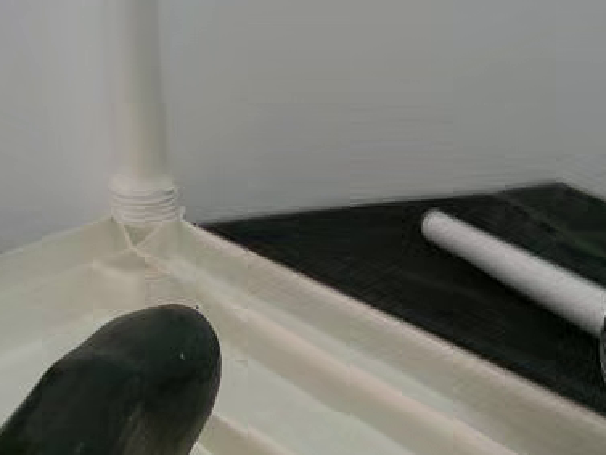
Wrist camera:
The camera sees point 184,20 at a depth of 17 in.
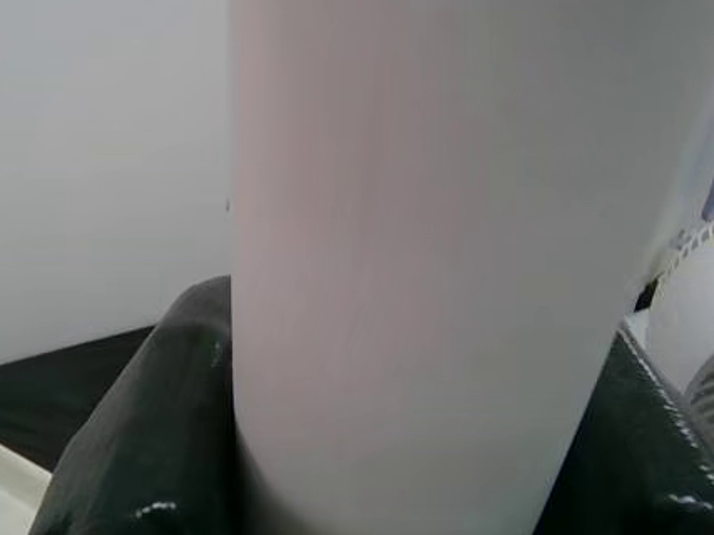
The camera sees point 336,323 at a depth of 2 in.
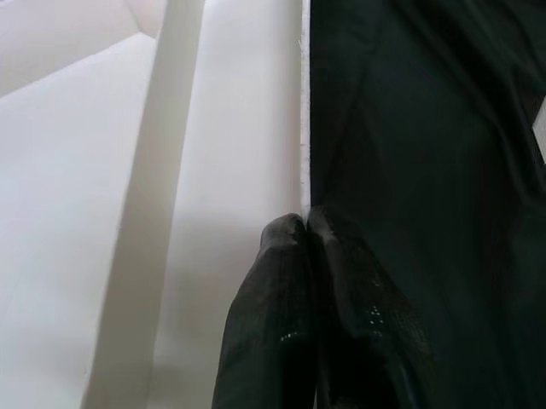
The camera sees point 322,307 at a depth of 3 in.
